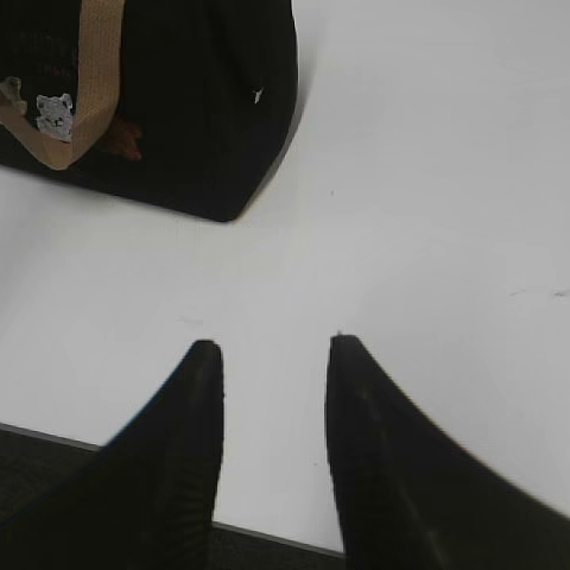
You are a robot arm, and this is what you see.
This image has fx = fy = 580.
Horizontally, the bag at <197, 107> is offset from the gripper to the left.
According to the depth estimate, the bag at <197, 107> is 13.9 inches from the camera.
